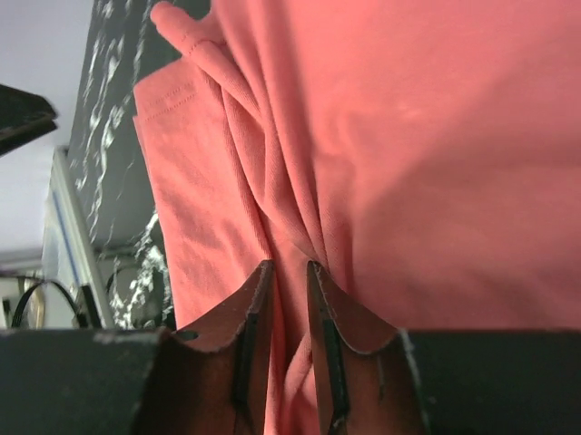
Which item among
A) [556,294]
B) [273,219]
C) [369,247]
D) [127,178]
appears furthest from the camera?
[127,178]

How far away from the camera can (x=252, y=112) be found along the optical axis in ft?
0.553

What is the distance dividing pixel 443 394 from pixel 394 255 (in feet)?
0.321

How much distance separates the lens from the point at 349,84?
13.4cm

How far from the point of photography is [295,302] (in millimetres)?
155

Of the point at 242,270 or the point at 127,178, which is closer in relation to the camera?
the point at 242,270

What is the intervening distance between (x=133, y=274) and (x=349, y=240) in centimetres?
24.8

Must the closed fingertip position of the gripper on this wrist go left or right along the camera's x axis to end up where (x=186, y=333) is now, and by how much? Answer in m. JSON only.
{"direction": "left", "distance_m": 0.021}

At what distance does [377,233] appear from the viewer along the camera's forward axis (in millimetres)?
129

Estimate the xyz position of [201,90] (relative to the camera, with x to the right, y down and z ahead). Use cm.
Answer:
(-4.8, -6.9, 18.5)

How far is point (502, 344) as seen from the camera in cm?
3.3

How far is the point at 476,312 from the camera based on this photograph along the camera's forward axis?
109 millimetres

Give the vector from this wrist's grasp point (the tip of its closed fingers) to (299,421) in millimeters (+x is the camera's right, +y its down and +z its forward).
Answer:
(4, 67, 3)

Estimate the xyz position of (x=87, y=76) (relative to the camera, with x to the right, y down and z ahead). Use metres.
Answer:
(-0.211, -0.148, 0.360)

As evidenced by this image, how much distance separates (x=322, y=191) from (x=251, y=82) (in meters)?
0.066

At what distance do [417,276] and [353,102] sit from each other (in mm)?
67

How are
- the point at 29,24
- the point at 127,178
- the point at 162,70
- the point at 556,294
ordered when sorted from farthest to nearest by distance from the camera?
the point at 29,24 > the point at 127,178 > the point at 162,70 > the point at 556,294

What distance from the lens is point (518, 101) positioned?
0.314 feet

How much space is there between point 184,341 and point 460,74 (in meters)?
0.105

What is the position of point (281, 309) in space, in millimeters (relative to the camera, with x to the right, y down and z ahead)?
(-5, 39, 158)

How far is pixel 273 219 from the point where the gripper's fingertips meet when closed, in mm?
24

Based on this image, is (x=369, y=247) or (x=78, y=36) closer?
(x=369, y=247)

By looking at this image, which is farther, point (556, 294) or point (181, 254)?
point (181, 254)

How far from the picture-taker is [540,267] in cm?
9.6

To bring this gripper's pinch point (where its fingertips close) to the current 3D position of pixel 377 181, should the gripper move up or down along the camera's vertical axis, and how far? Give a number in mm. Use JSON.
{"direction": "up", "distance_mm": 34}

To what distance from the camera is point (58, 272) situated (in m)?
0.554

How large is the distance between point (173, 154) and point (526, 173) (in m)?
0.170
